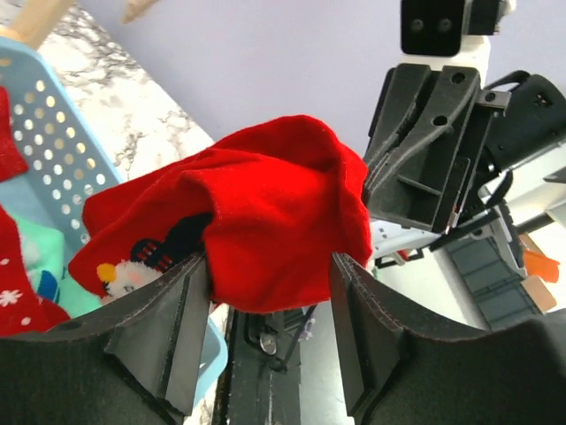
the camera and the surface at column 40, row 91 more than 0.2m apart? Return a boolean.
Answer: true
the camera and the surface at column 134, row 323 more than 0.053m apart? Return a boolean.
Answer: true
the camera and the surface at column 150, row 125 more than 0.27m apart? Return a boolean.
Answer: true
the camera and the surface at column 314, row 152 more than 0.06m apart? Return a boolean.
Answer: true
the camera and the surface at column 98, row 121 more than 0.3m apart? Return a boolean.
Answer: true
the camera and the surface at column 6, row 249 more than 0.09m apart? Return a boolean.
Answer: true
